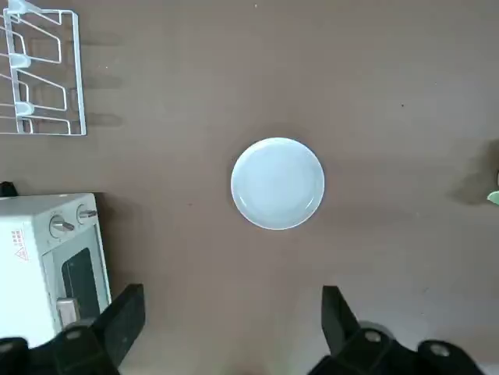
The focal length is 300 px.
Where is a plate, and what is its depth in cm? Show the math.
Pixel: (277, 175)
Opposite edges: (231, 183), (323, 183)
Size in the image = 323 - 231 = 92 px
True size: about 18.3 cm
Distance from the camera = focal length * true size / size in the image = 300 * 18.3 / 92 = 59.7 cm
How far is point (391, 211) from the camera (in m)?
0.622
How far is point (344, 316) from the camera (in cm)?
11.0
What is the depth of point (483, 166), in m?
0.599
